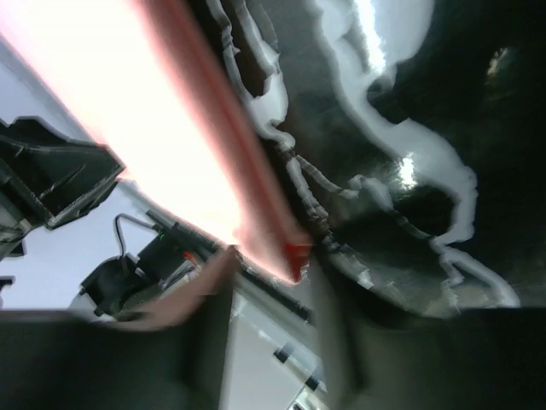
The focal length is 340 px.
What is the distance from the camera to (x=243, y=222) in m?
0.130

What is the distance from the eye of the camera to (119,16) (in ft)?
0.311

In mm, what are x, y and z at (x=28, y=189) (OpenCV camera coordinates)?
(-204, -16, 271)

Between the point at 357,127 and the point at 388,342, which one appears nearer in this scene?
the point at 388,342

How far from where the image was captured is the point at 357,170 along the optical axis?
0.086 metres

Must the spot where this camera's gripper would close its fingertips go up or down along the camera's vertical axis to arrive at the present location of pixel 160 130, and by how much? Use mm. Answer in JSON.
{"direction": "up", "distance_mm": 51}

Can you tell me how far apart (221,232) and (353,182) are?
0.089m

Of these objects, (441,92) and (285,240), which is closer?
(441,92)

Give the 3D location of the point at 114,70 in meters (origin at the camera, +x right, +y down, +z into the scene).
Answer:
(-0.063, -0.053, 0.128)

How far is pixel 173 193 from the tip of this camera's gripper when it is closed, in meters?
0.072

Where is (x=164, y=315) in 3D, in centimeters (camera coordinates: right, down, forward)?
(-2.5, 2.4, 7.3)

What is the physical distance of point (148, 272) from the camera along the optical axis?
50.7cm

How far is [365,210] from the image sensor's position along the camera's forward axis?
0.098 m

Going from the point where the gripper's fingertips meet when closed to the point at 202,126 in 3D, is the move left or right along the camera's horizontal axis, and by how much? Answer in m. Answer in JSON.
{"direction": "left", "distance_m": 0.021}

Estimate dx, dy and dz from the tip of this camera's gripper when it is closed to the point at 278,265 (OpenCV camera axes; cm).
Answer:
(0.3, 0.3, -1.5)

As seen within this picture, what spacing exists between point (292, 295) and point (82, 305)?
1.188ft

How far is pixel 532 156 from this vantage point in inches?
2.04

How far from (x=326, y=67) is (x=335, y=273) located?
64 mm

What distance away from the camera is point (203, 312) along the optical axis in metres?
0.080

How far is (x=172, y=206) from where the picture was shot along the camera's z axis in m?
0.202

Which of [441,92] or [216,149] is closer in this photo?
[441,92]

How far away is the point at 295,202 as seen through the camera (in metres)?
0.129

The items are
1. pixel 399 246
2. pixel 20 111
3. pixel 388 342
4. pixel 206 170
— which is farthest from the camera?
pixel 20 111

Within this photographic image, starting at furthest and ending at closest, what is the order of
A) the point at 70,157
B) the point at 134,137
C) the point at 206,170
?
the point at 70,157
the point at 134,137
the point at 206,170

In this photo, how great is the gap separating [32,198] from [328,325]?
0.923 feet

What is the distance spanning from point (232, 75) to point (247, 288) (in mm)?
334

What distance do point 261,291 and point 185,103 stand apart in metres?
0.283
